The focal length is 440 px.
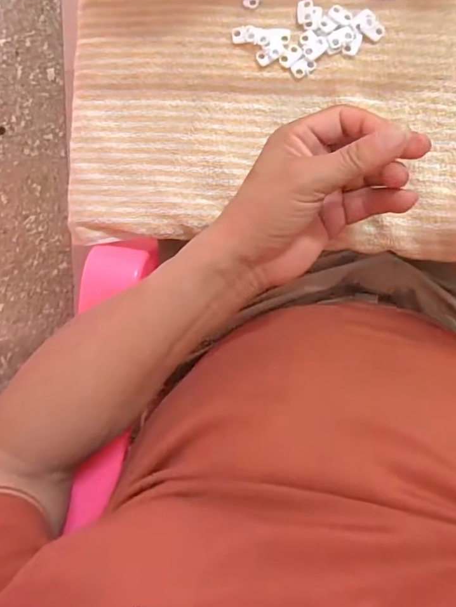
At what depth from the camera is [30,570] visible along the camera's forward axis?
9.66 inches

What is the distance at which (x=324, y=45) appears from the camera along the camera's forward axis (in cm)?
30.6

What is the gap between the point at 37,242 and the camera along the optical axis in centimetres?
85.9

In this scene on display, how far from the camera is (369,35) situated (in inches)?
11.96

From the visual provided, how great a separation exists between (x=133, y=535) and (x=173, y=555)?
2.6 centimetres

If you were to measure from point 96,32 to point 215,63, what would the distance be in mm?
103

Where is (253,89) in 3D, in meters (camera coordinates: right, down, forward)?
(0.020, -0.170, 0.319)

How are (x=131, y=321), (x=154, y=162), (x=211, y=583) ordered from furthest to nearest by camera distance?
(x=154, y=162) > (x=131, y=321) > (x=211, y=583)

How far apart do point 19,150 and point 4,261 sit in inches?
9.04

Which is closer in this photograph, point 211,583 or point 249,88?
point 211,583

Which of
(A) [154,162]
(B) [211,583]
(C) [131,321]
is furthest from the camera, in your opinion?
(A) [154,162]

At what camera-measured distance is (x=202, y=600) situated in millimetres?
231

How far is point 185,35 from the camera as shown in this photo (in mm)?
315

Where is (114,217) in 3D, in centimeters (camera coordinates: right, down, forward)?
(-9.2, -7.3, 34.2)

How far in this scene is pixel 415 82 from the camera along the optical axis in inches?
12.30

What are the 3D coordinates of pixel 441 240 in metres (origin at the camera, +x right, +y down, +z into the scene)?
(0.156, -0.053, 0.335)

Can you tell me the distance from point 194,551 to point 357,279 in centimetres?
24.5

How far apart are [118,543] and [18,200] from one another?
0.771m

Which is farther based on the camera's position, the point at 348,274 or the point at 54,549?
the point at 348,274

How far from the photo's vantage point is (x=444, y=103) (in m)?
0.313

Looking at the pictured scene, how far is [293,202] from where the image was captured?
246mm

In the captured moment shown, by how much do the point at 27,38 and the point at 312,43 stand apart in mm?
764

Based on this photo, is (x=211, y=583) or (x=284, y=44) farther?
(x=284, y=44)
